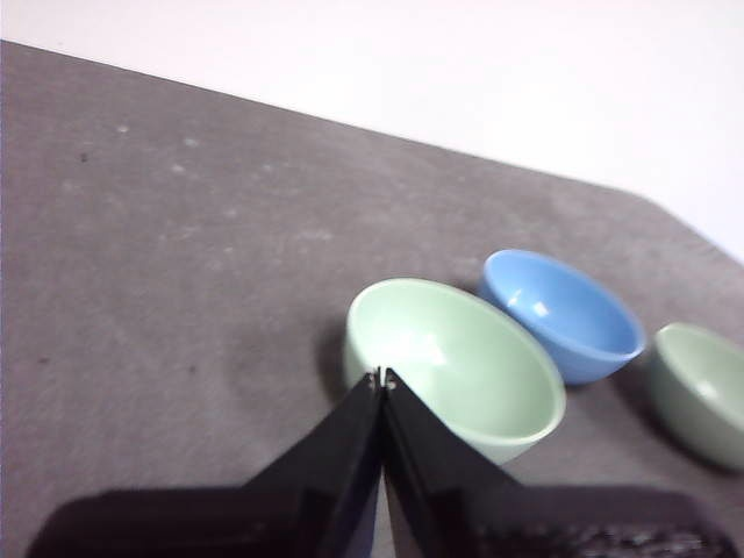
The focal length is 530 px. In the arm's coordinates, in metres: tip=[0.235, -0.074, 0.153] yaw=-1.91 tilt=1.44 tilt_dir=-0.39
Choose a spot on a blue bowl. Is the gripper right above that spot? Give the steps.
Blue bowl: at (560, 315)
Going straight down, the gripper lands: below the image
Error right in the image ≈ 0.218 m
Error up in the image ≈ 0.310 m
Image right, in the arm's axes = (cos(yaw), sin(yaw)) = (cos(-1.91), sin(-1.91)) = (-0.333, -0.943)
Image up, in the arm's axes = (-sin(yaw), cos(yaw)) = (0.943, -0.333)
Move = error right × image right + error up × image up = 0.218 × (-0.333, -0.943) + 0.310 × (0.943, -0.333) = (0.220, -0.309) m
New position = tip + move = (0.235, -0.074) + (0.220, -0.309) = (0.455, -0.383) m
Distance to move = √(0.220² + (-0.309)²) = 0.379 m
Lined up (within 0.02 m)? 0.379 ≥ 0.02, so no
